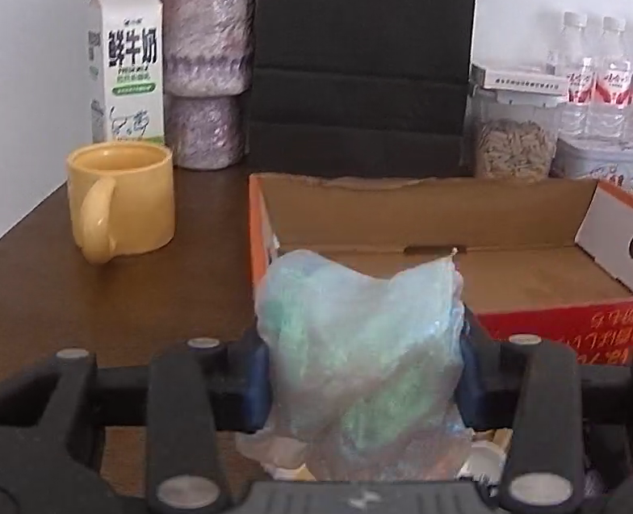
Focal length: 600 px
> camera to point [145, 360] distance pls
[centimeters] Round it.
37cm
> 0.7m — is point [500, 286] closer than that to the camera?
Yes
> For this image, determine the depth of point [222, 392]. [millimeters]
105mm
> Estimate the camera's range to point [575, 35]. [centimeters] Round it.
72cm
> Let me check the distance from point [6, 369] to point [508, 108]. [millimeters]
592mm
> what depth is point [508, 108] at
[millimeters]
674mm
